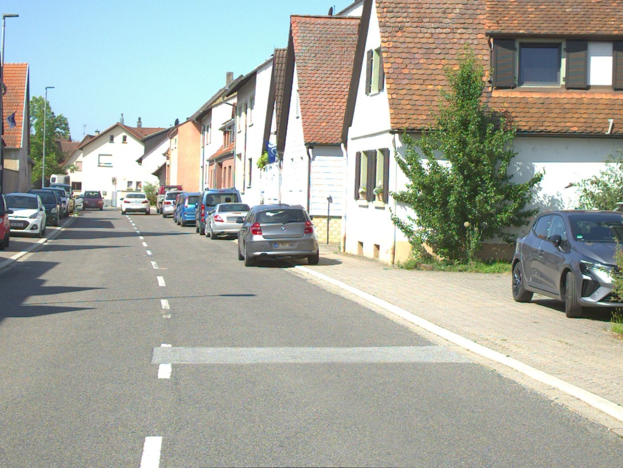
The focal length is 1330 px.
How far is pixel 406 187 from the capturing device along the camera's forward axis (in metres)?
31.0

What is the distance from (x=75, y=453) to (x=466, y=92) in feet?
75.6

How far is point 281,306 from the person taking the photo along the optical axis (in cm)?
1953

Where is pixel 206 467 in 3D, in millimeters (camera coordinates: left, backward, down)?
(630, -7988, 1387)

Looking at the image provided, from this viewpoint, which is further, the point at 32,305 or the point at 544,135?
the point at 544,135

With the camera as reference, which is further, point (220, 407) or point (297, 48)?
point (297, 48)

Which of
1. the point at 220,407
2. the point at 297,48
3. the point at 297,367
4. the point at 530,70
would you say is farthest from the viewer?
the point at 297,48

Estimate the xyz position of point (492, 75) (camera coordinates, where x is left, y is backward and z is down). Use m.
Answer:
(-4.01, -29.55, -3.48)

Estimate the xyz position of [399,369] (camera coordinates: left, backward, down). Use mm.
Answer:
(-837, -12708, 1279)

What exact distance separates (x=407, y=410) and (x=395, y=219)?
22.4m

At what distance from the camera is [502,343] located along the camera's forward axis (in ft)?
48.5

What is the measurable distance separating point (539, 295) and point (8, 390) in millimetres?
10790

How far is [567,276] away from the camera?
18395 mm

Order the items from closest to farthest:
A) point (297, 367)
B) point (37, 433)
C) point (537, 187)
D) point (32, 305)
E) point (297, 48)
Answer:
point (37, 433)
point (297, 367)
point (32, 305)
point (537, 187)
point (297, 48)

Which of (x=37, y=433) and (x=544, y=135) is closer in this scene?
(x=37, y=433)

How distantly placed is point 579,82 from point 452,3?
12.9 feet

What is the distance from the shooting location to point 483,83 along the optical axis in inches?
1172

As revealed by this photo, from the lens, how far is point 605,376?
12.1m

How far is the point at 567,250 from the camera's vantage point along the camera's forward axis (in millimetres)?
18610

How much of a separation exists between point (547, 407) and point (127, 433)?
3360 millimetres

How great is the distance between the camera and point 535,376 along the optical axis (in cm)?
1210

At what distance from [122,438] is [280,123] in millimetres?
49060

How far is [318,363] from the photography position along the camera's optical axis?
1328 centimetres
